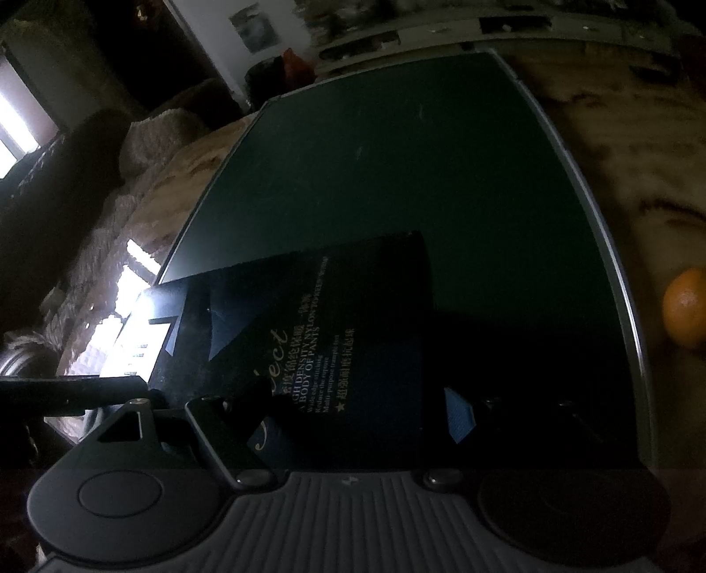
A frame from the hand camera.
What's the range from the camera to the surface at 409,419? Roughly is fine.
roughly 12 cm
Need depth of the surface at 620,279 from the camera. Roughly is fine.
roughly 20 cm
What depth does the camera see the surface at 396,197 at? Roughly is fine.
roughly 34 cm
